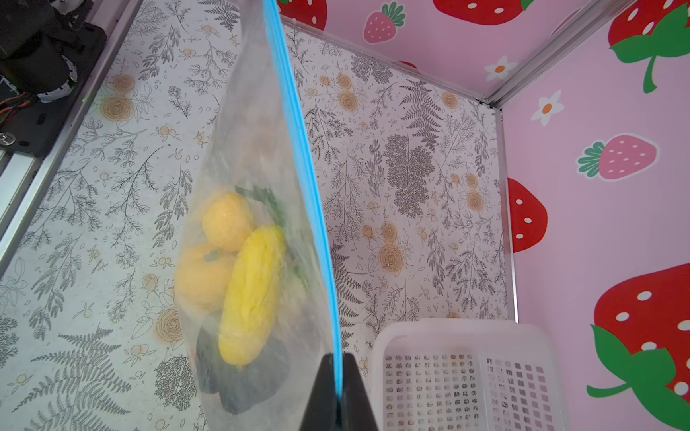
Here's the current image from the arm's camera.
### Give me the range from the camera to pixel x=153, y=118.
38.2 cm

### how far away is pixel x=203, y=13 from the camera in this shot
45.5 cm

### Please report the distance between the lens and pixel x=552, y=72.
55.3 cm

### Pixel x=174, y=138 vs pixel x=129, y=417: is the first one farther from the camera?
Yep

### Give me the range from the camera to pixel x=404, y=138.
52.1 cm

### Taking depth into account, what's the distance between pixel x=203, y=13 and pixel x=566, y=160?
68.4 cm

